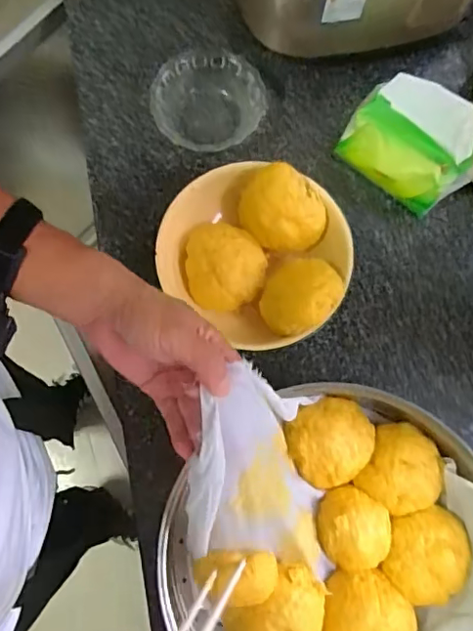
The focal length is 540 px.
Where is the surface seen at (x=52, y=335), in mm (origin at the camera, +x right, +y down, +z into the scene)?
(-450, 49, 1297)

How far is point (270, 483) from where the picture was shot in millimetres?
444

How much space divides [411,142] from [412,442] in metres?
0.326

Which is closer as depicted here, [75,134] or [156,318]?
[156,318]

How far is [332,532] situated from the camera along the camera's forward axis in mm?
549

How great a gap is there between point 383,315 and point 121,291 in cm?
37.4

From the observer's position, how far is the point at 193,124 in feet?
2.395

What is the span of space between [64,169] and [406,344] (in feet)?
3.195

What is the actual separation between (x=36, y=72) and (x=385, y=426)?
1.079m

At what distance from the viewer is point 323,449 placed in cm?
56.4

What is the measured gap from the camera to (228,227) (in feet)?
2.060

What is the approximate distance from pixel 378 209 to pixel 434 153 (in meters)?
0.089

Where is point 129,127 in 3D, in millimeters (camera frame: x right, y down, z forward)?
(-140, -244, 704)

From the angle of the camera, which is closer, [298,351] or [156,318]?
[156,318]

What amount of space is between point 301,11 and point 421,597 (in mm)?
617

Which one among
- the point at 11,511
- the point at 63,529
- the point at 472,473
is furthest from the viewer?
the point at 63,529

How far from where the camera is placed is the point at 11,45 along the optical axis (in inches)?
29.75

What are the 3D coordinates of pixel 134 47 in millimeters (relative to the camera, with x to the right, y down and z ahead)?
(-141, -369, 748)

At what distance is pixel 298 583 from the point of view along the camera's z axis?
51.5 centimetres

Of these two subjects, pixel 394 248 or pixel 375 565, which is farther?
pixel 394 248

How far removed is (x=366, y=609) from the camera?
527 millimetres

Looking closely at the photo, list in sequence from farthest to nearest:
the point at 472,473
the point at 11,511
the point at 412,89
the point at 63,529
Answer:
the point at 63,529, the point at 412,89, the point at 472,473, the point at 11,511

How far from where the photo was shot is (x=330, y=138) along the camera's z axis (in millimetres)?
692
